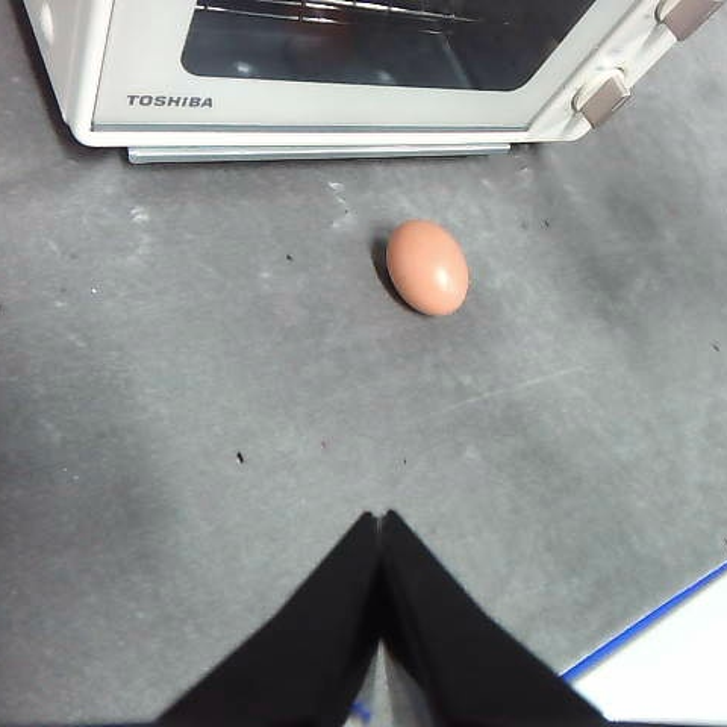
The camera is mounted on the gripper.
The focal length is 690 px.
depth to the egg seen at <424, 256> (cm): 38.8
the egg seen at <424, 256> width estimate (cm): 4.5
